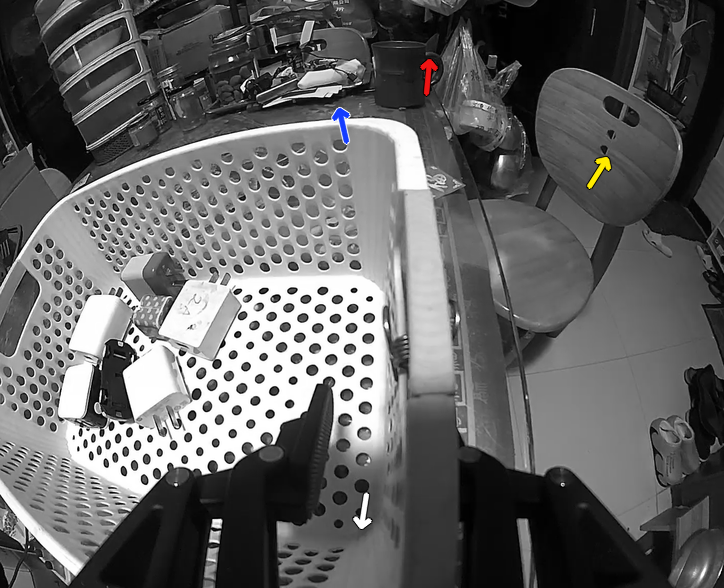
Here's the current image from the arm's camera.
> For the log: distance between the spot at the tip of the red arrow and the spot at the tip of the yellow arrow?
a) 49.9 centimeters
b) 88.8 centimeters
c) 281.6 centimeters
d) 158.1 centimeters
a) 49.9 centimeters
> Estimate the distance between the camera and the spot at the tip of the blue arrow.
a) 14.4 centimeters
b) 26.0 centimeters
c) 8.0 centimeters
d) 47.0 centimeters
d) 47.0 centimeters
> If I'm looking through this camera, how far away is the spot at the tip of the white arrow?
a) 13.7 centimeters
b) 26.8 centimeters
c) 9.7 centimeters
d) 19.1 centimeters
a) 13.7 centimeters
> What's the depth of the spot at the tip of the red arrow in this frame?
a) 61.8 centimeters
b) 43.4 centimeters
b) 43.4 centimeters
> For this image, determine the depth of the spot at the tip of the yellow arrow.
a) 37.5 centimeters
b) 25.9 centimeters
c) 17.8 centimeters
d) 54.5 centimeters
d) 54.5 centimeters
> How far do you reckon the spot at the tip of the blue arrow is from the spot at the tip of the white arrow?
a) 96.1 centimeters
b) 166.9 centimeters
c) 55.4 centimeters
c) 55.4 centimeters
